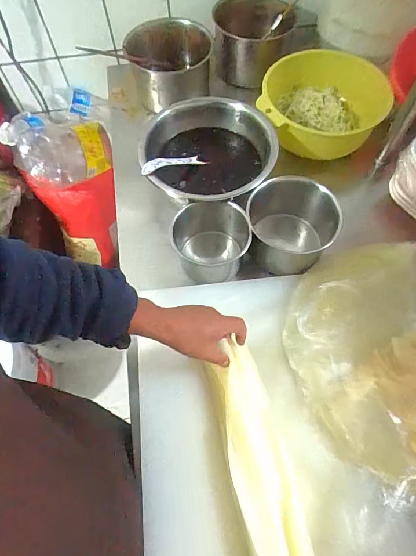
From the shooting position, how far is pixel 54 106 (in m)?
1.097

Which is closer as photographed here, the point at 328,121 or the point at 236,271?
the point at 236,271

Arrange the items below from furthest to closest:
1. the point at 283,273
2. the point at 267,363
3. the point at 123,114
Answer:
1. the point at 123,114
2. the point at 283,273
3. the point at 267,363

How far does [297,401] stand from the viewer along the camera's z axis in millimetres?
520

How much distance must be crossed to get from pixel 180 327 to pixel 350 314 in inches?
10.74

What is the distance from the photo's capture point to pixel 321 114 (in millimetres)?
836

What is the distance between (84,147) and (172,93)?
0.329m

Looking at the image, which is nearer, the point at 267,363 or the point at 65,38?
the point at 267,363

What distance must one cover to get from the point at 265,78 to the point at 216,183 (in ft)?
0.859

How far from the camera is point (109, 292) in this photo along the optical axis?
0.444 meters

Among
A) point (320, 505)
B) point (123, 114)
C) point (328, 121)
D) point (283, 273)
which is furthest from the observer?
point (123, 114)

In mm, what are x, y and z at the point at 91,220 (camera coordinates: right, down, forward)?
(-370, -182, 1165)

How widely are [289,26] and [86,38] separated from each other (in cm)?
54.9

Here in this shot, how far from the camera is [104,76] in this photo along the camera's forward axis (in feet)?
3.348

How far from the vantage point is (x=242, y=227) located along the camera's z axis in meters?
0.677

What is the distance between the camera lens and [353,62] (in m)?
0.860

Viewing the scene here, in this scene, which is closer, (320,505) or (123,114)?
(320,505)

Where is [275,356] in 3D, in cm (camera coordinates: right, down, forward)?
(11.3, 13.0, 61.0)

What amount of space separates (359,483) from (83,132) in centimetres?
102.9

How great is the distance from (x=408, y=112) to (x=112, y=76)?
76.1 centimetres

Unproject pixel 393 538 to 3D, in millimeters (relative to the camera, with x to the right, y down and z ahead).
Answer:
(277, 388, 545)

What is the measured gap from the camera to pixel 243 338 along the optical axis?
1.893 feet

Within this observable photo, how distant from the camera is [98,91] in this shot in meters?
1.068
